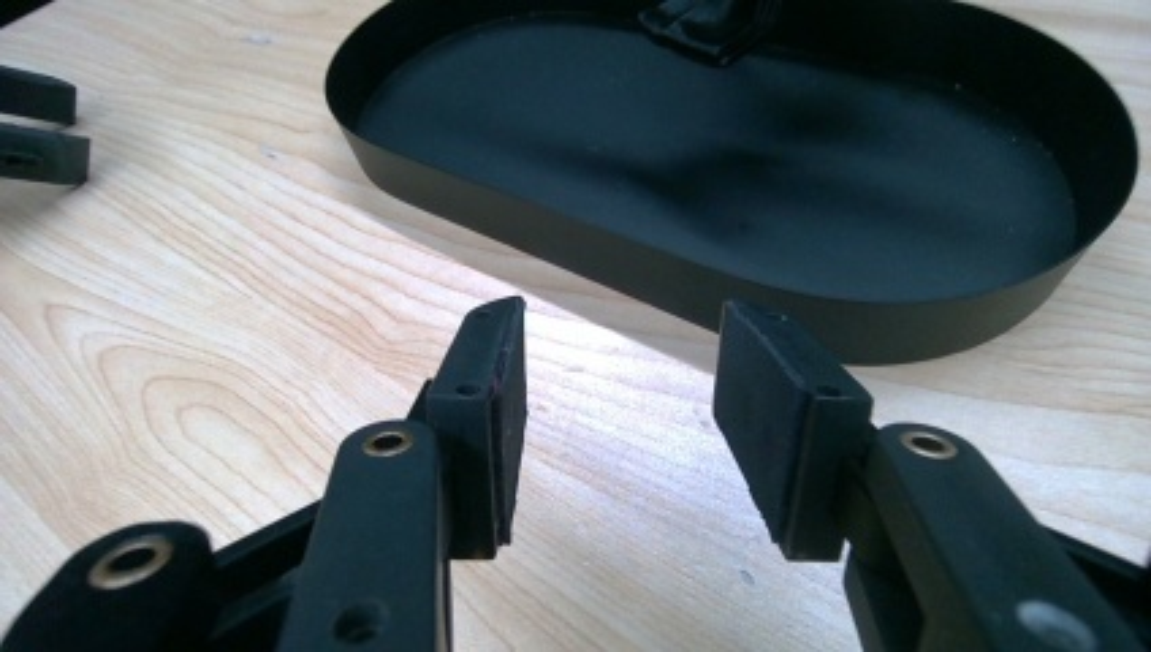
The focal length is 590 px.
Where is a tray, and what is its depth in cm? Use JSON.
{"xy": [449, 191], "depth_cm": 21.0}
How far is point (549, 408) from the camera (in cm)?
17.6
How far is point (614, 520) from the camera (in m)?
0.15
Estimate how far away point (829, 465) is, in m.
0.08
